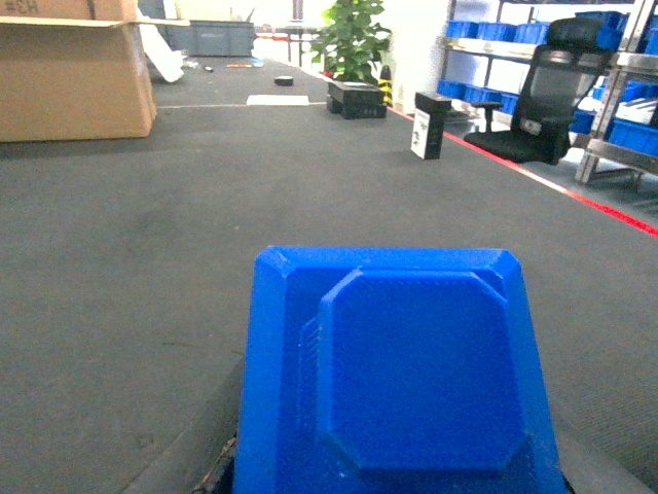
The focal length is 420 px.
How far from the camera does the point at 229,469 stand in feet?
0.208

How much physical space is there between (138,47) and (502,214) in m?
0.928

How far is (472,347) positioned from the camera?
64 millimetres

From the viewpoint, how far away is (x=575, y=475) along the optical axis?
6.3 centimetres

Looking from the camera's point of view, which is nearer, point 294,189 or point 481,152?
point 294,189

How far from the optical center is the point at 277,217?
658 mm

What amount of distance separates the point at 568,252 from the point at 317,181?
17.66 inches

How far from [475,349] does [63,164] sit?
98.4 centimetres

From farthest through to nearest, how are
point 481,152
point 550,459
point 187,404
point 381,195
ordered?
point 481,152, point 381,195, point 187,404, point 550,459

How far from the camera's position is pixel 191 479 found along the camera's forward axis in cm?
6.1

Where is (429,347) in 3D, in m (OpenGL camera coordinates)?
(0.014, -0.014, -0.064)

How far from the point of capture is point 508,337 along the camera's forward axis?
0.212 ft

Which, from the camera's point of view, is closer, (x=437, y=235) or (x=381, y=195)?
(x=437, y=235)

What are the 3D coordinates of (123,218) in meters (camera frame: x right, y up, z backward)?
(-0.331, 0.060, -0.638)

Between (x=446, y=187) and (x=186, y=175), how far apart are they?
50.4cm

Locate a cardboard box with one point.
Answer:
[71, 78]

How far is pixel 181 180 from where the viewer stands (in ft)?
2.567

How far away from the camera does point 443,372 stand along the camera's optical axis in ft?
0.208
